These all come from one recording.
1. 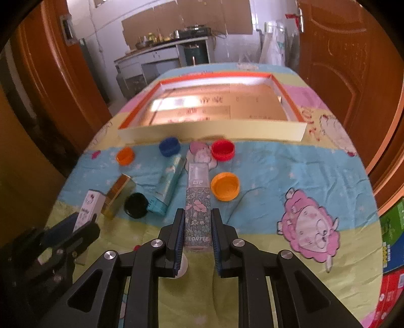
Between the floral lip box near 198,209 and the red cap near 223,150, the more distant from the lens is the red cap.
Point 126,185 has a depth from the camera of 18.3 centimeters.
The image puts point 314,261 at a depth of 10.1 centimeters.
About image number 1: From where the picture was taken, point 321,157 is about 17.0 centimeters away.
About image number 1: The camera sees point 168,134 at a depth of 22.9 centimeters.
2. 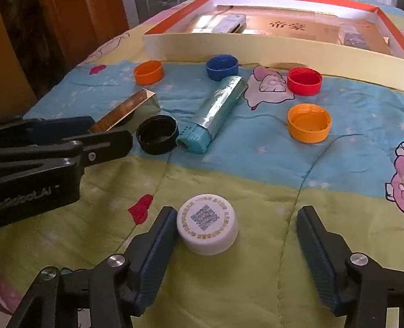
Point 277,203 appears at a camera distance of 12.9 centimeters.
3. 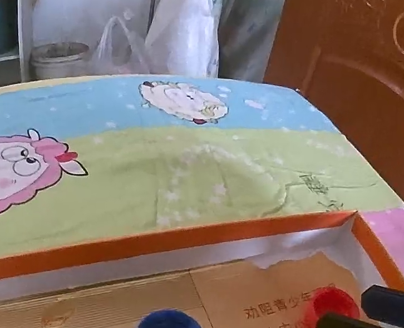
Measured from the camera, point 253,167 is 28.7 centimeters away.
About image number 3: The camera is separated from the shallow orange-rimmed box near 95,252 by 14.8 centimeters.
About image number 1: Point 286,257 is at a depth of 6.3 centimeters.
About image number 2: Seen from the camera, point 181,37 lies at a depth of 23.0 centimeters.
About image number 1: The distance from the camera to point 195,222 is 11.0 centimeters.
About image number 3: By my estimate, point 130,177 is 24.3 centimeters from the camera.
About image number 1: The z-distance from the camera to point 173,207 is 16.6 centimeters.
